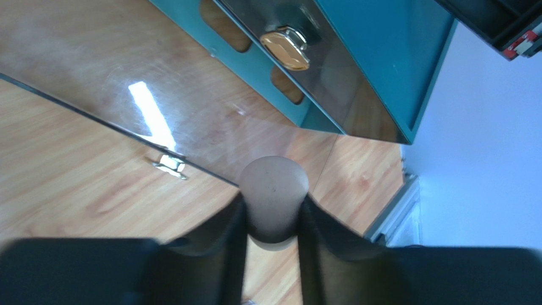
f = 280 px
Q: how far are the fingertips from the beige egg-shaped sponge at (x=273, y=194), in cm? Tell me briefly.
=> 3.0 centimetres in a straight line.
